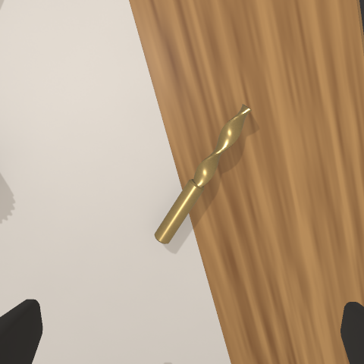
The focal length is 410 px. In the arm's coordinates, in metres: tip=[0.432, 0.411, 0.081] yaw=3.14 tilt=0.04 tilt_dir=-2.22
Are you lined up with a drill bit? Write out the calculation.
Drill bit: pixel (200, 178)
Where the gripper would land: (191, 233)
Offset right in the image ≈ 0.003 m
Offset up in the image ≈ 0.030 m
Image right, in the arm's axes = (cos(yaw), sin(yaw)) = (cos(3.14), sin(3.14)) = (-1.000, 0.002)
Image up, in the arm's axes = (-sin(yaw), cos(yaw)) = (-0.002, -1.000)
Move = offset right × image right + offset up × image up = 0.003 × (-1.000, 0.002) + 0.030 × (-0.002, -1.000) = (-0.003, -0.030) m
New position = tip + move = (0.432, 0.411) + (-0.003, -0.030) = (0.429, 0.381) m
Distance to move = √((-0.003)² + (-0.030)²) = 0.030 m
Lined up (within 0.02 m)? 0.030 ≥ 0.02, so no
